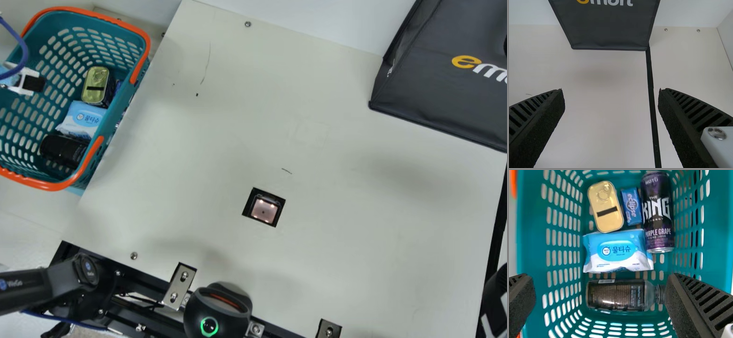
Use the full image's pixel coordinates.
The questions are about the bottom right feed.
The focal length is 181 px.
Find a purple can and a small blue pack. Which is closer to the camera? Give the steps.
Purple can: pixel (656, 210), depth ≈ 34.0 cm
Small blue pack: pixel (631, 205), depth ≈ 38.3 cm
Depths: 34.0 < 38.3
Closer: purple can
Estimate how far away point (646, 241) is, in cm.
35.9
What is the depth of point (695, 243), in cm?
27.8
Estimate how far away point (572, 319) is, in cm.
36.2
